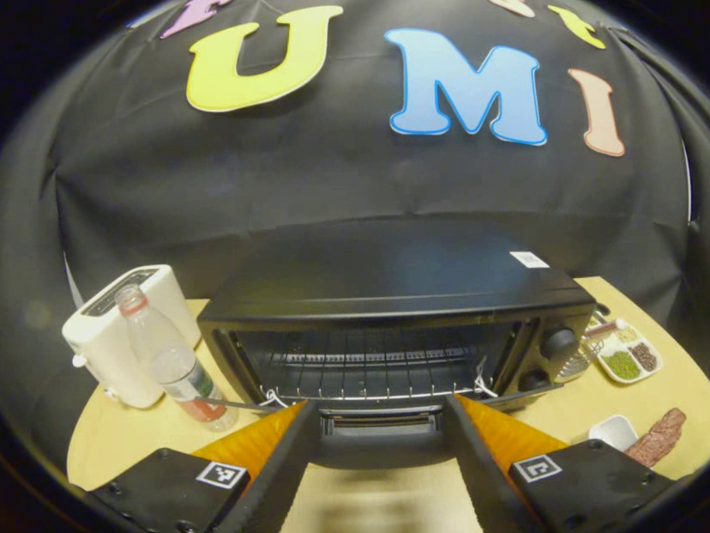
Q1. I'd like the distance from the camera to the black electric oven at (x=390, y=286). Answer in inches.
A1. Around 8.6 in.

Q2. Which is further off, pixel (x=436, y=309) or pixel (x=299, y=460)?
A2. Looks like pixel (x=436, y=309).

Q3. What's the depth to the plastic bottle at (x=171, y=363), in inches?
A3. Its depth is about 8.2 in.

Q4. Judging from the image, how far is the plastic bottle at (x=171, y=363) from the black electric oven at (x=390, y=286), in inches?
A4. It comes to 9.0 in.

